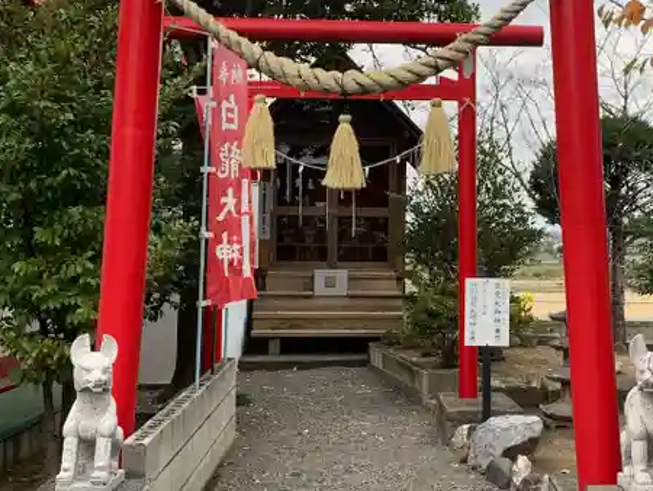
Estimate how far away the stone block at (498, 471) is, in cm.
624.6
